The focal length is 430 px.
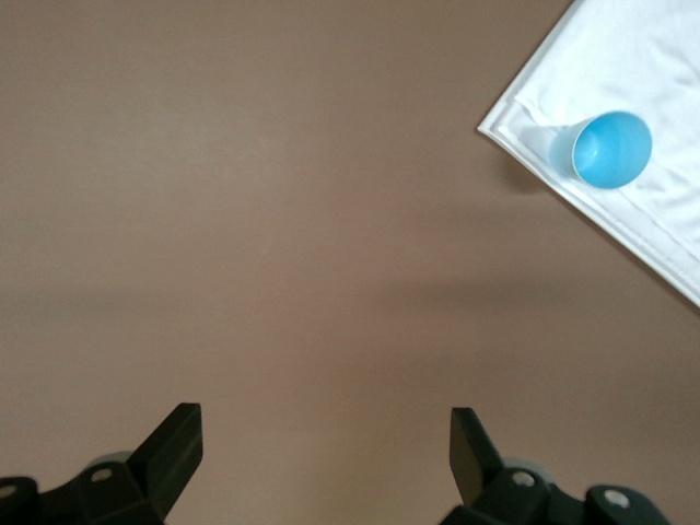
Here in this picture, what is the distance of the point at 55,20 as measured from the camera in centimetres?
43.1

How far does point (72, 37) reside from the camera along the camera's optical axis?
43.5 cm

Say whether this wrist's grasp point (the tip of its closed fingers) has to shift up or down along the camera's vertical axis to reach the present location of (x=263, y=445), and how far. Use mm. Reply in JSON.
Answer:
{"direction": "down", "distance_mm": 166}

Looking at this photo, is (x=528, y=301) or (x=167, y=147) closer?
(x=167, y=147)

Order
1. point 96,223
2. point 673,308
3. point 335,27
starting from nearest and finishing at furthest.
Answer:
point 335,27 → point 96,223 → point 673,308

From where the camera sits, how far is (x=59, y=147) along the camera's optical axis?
1.500 ft

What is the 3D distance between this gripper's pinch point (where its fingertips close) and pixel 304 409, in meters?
0.389

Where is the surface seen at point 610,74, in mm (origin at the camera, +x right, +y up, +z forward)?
(277, 207, 452)

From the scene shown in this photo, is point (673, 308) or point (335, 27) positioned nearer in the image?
point (335, 27)

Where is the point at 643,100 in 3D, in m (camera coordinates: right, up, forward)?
(0.317, 0.182, 0.458)

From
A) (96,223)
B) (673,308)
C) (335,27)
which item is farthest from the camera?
(673,308)

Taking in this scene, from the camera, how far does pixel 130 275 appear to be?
489mm

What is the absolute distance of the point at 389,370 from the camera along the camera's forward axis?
20.71 inches

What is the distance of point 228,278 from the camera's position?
0.492m

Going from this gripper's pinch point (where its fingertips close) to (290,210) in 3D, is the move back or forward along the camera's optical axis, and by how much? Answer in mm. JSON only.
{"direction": "forward", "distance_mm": 314}

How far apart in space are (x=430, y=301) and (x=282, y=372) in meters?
0.200

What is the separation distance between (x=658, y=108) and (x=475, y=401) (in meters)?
0.396

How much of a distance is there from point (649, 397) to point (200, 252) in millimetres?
586

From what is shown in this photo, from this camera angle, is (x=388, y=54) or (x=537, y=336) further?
(x=537, y=336)

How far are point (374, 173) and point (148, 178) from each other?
9.88 inches

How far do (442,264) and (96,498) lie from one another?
43.8cm

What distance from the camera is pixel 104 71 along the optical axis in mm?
443

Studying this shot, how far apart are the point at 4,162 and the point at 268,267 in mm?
307

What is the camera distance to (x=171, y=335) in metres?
0.506

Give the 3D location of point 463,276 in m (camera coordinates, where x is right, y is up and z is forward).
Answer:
(0.130, -0.011, 0.502)

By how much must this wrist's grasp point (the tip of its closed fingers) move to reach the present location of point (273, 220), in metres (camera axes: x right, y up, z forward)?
(-0.079, 0.115, 0.316)

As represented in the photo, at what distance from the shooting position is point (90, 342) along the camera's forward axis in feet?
1.659
